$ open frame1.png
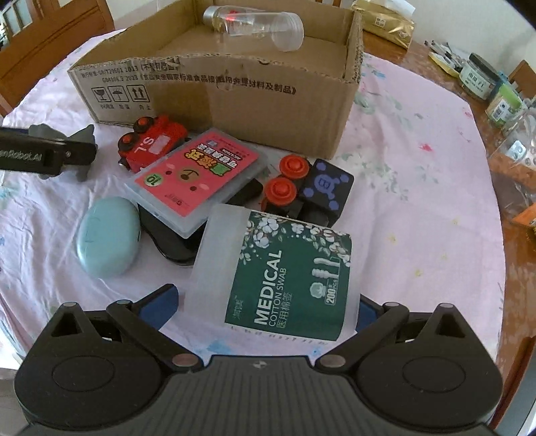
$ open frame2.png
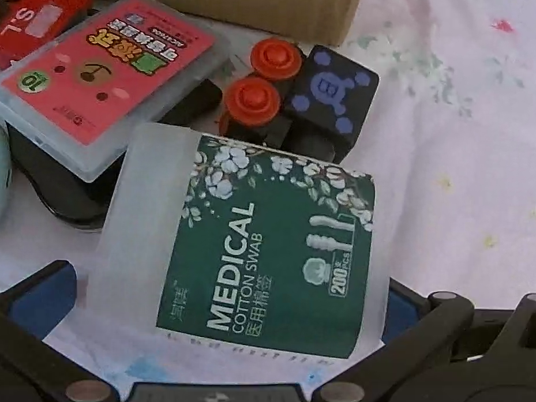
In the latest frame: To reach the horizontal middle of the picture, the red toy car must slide right.
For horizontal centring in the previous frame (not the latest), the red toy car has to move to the right.
